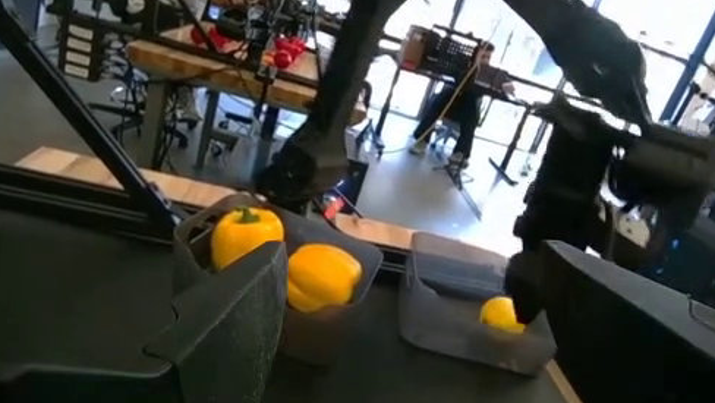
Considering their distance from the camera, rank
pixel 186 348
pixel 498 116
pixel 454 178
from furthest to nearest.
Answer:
1. pixel 498 116
2. pixel 454 178
3. pixel 186 348

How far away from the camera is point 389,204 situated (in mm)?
3120

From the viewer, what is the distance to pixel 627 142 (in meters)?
0.37

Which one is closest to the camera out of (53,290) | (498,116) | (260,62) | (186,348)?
(186,348)

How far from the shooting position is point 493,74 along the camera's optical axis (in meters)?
4.17

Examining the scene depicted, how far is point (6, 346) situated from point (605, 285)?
0.47 meters

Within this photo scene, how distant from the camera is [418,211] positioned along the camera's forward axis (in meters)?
3.15

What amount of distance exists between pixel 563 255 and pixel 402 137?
444.1 centimetres

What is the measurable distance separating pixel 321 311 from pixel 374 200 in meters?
2.68

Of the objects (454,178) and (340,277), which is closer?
(340,277)

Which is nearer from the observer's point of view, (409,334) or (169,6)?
(409,334)

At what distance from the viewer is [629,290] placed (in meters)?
0.08

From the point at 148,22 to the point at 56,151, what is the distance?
110.9cm

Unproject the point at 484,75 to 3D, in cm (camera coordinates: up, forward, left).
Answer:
(113.0, 417.7, -113.9)

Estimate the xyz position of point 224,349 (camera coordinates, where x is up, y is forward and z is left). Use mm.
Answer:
(-22, 73, 20)

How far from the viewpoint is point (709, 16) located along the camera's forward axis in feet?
14.29

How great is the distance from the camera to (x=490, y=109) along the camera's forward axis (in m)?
4.58

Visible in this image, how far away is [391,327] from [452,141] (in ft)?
13.18

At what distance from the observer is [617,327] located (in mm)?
76

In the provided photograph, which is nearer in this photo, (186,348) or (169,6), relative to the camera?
(186,348)

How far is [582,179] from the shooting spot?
39.5cm

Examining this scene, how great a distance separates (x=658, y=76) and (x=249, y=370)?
5.59 metres

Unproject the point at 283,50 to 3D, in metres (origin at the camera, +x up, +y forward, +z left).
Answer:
(0.572, 1.797, 0.278)
